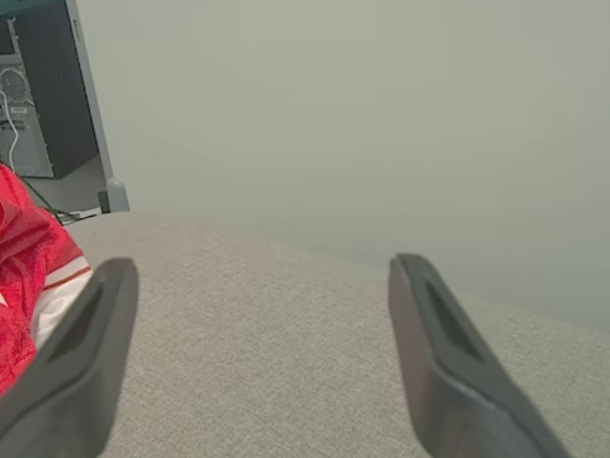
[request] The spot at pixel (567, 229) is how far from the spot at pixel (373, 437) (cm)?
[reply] about 42.9 cm
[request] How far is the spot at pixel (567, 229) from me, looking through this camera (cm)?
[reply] about 66.3 cm
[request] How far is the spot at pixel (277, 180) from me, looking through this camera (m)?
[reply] about 0.858 m
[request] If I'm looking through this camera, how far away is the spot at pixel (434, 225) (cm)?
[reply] about 75.0 cm
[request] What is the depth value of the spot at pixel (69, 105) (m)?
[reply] about 1.752 m
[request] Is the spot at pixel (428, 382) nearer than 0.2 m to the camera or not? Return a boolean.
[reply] true
